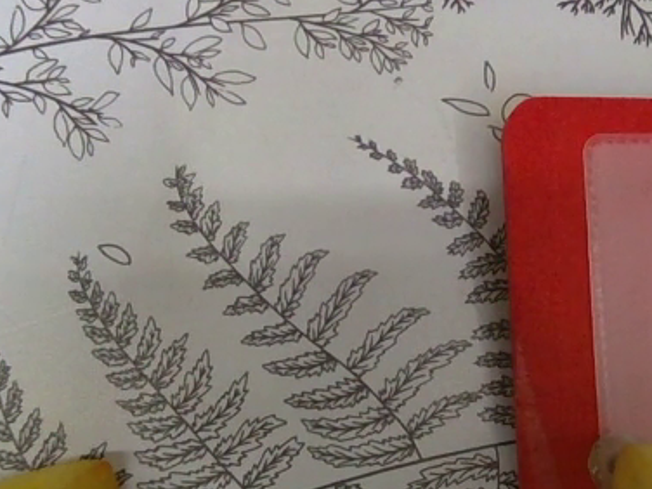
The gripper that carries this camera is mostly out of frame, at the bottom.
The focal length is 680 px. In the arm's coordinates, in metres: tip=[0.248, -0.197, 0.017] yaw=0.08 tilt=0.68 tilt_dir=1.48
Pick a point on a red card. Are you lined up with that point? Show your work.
Red card: pixel (547, 136)
Where the gripper would land if lowered straight down: (359, 479)
Gap right in the image ≈ 0.027 m
Gap up in the image ≈ 0.049 m
Image right, in the arm's axes = (cos(yaw), sin(yaw)) = (cos(0.08), sin(0.08)) = (0.997, 0.080)
Image up, in the arm's axes = (-sin(yaw), cos(yaw)) = (-0.080, 0.997)
Move = gap right × image right + gap up × image up = 0.027 × (0.997, 0.080) + 0.049 × (-0.080, 0.997) = (0.023, 0.051) m
Target = tip + move = (0.248, -0.197) + (0.023, 0.051) = (0.271, -0.146) m
Length of the move = √(0.023² + 0.051²) = 0.056 m
Lined up (within 0.02 m)? 0.056 ≥ 0.02, so no
